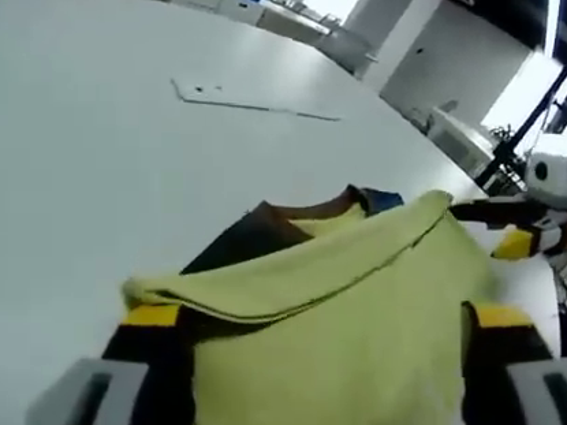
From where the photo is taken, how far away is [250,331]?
0.468 ft

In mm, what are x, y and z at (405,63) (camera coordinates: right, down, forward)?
(2117, -2649, 4301)

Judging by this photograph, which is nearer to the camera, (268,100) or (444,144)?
(268,100)

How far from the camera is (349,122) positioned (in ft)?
1.630

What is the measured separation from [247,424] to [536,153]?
390 millimetres

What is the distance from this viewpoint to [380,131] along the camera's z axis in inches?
21.55

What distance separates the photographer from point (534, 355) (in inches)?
2.17

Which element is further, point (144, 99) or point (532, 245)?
point (144, 99)

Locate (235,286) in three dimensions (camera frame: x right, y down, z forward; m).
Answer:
(-0.026, 0.039, 0.147)

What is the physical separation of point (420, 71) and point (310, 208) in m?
5.147

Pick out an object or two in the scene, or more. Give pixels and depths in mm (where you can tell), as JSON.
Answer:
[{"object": "white table", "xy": [41, 137]}, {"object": "thin flat strip", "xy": [253, 103], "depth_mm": 365}, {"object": "yellow-green garment", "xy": [328, 314], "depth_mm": 172}]

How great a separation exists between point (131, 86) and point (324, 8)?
234.45 inches

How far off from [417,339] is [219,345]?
0.140 meters

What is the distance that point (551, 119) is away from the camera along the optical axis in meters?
1.240

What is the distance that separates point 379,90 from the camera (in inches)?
167.21

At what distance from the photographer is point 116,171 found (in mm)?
187

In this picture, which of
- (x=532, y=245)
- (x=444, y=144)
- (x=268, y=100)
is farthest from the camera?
(x=444, y=144)

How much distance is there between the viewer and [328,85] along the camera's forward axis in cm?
63.1
